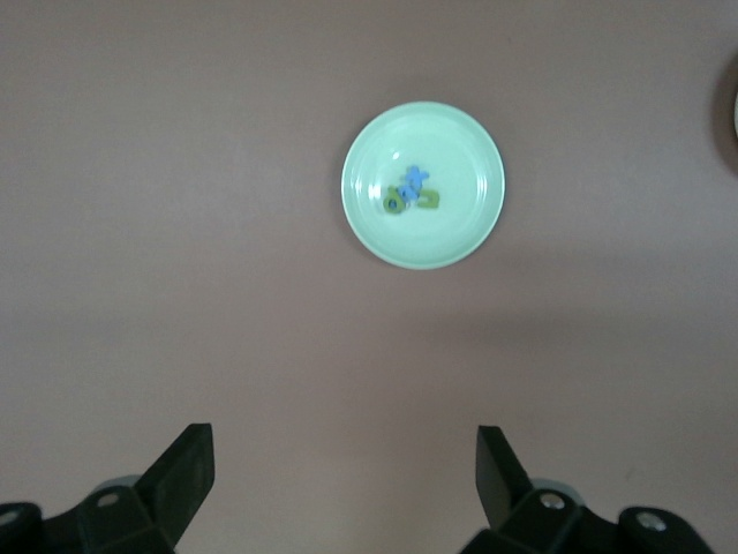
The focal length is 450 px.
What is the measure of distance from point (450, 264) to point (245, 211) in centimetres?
27.8

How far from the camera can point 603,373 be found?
23.76 inches

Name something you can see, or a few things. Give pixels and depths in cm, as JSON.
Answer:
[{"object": "green plate", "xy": [468, 162], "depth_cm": 56.4}]

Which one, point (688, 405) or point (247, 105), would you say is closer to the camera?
point (247, 105)

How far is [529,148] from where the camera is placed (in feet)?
1.853

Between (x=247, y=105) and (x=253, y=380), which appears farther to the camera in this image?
(x=253, y=380)

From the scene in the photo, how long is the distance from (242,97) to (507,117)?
33.7 cm

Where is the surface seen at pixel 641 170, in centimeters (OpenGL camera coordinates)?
(34.3, 14.2, -56.5)

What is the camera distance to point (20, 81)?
569 mm

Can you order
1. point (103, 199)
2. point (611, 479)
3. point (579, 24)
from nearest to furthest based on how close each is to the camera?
point (579, 24) → point (103, 199) → point (611, 479)

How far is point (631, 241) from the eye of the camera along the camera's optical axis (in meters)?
0.578

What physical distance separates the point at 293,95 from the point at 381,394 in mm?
409

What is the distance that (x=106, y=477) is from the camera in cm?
64.2

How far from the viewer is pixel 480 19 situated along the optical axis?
54.7 centimetres

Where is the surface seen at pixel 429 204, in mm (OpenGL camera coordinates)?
(73, 98, -572)

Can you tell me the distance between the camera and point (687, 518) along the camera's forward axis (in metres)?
0.630

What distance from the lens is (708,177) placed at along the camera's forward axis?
0.565 m

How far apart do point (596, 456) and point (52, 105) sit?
868 millimetres
